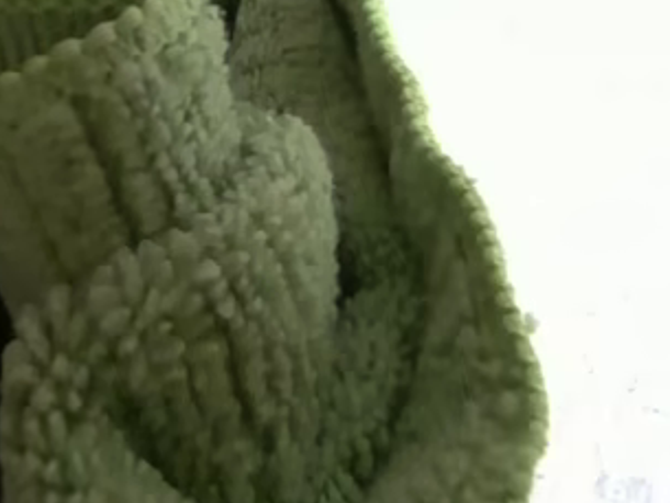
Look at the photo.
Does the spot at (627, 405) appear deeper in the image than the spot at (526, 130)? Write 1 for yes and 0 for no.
1
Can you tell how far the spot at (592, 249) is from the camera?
0.235 meters.
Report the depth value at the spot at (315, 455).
0.077 meters.
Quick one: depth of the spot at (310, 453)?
0.077 meters.
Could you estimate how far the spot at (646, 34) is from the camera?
0.188 meters.
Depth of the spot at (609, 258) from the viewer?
0.236 meters.
